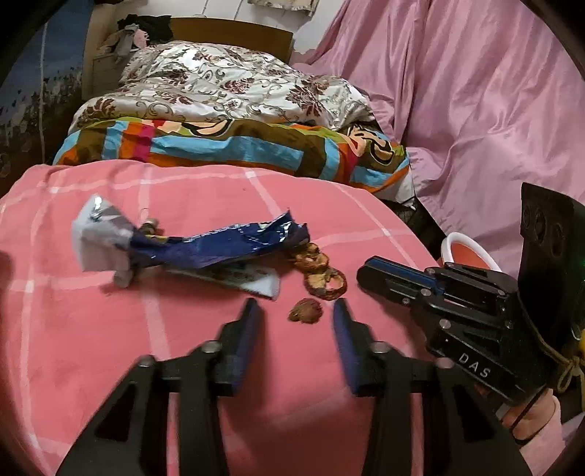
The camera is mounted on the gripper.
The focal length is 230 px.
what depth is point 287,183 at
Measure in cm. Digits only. 22.9
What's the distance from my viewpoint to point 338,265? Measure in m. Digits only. 0.164
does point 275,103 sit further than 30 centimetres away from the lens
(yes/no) Yes
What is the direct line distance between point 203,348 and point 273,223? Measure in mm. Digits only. 91
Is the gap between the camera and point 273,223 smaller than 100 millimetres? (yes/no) No
